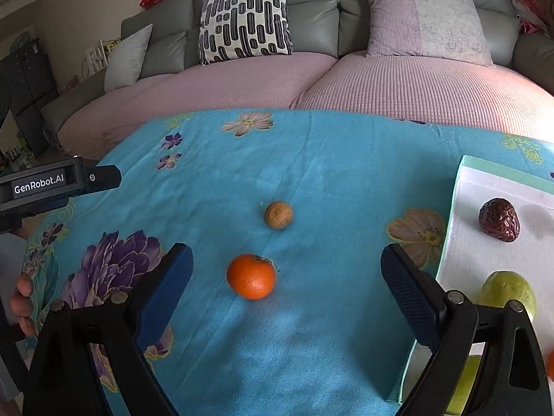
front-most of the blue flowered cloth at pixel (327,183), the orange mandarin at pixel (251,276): orange mandarin
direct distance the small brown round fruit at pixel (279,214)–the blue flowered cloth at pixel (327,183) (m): 0.071
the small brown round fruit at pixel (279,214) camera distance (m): 0.214
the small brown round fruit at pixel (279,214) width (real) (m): 0.026
